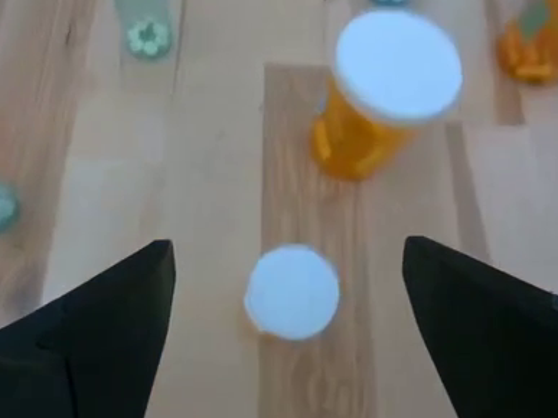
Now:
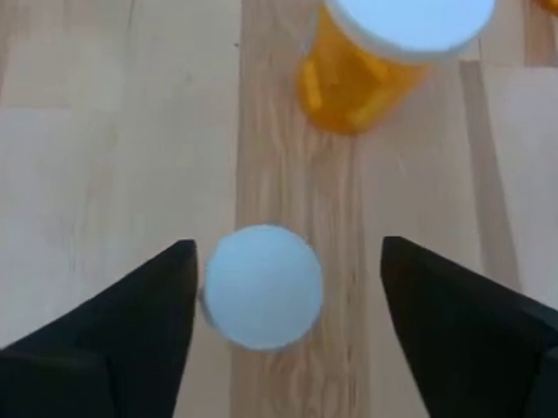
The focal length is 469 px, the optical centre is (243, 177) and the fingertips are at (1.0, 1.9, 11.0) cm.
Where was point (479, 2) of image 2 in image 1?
[448, 82]
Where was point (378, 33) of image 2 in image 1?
[374, 103]
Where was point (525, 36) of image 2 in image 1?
[496, 101]
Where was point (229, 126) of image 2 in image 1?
[255, 173]
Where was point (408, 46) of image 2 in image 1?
[398, 113]
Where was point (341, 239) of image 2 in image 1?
[348, 266]
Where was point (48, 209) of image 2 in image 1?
[108, 240]
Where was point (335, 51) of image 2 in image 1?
[340, 115]
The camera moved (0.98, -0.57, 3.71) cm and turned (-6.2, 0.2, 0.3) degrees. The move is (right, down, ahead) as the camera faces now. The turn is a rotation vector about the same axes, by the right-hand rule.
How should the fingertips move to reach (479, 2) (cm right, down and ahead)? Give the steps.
Same point in image 1: (448, 82)
Lens distortion: small
Corrected for the turn = (448, 82) rotated by (6.2, -0.2, -0.3) degrees = (451, 27)
Parallax in x = 451 - 479 = -28 px
Pixels from centre = 451 - 243 = 208 px
Depth = (focal length × move right - pixels from centre × move ahead) / parallax = (469 × 0.98 - 208 × 3.71) / (-28) = (459.62 - 771.68) / (-28) = -312.06 / (-28) = 11.1 cm
Right of the camera = (x - centre x) × depth / focal length = (479 - 243) × 11.1 / 469 = 5.6 cm
Down from the camera = (y - centre y) × depth / focal length = (2 - 177) × 11.1 / 469 = -4.1 cm
Offset = (right, down, depth) - fingertips = (5.6, -4.1, 11.1) - (1.0, 1.9, 11.0) = (4.6, -6.0, 0.1) cm
Would closing now pinch that exact spot? no
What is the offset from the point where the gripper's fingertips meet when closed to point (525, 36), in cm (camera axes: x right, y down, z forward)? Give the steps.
Same point in image 1: (496, 101)
Lens distortion: small
Corrected for the turn = (496, 101) rotated by (6.2, -0.2, -0.3) degrees = (499, 47)
Parallax in x = 499 - 525 = -26 px
Pixels from centre = 499 - 243 = 256 px
Depth = (focal length × move right - pixels from centre × move ahead) / parallax = (469 × 0.98 - 256 × 3.71) / (-26) = (459.62 - 949.76) / (-26) = -490.14 / (-26) = 18.9 cm
Right of the camera ≈ 11.6 cm
Down from the camera ≈ -5.7 cm
Offset = (right, down, depth) - fingertips = (11.6, -5.7, 18.9) - (1.0, 1.9, 11.0) = (10.6, -7.6, 7.9) cm
Would closing now pinch that exact spot? no
